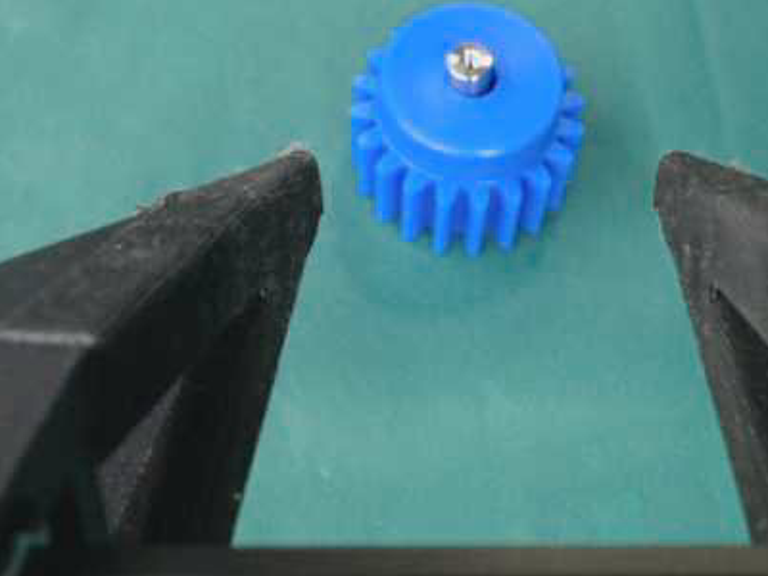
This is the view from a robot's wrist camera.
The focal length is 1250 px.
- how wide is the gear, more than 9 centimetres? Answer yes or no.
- no
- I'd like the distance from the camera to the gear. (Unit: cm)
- 32.6 centimetres
